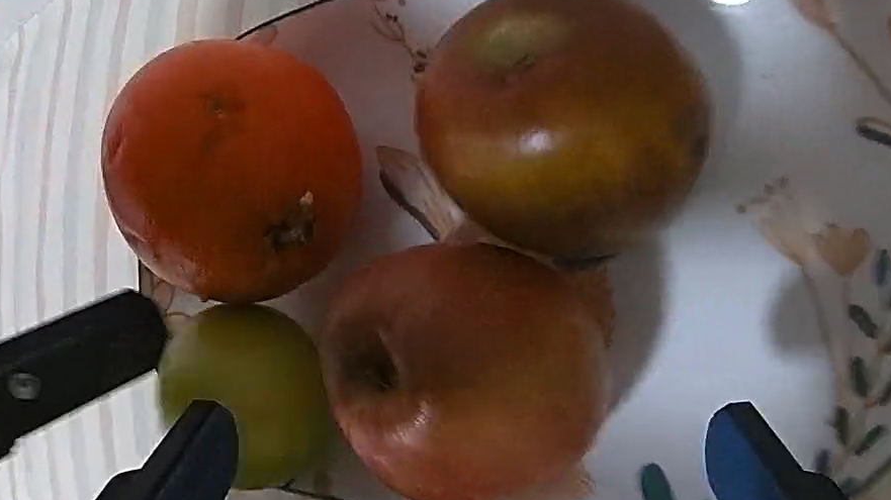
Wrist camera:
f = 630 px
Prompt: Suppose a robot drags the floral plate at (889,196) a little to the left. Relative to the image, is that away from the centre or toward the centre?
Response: toward the centre

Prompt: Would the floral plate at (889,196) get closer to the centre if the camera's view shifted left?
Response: no

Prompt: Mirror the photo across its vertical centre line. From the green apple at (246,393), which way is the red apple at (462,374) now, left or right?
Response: left

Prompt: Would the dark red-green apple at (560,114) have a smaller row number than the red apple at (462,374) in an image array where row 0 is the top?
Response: yes

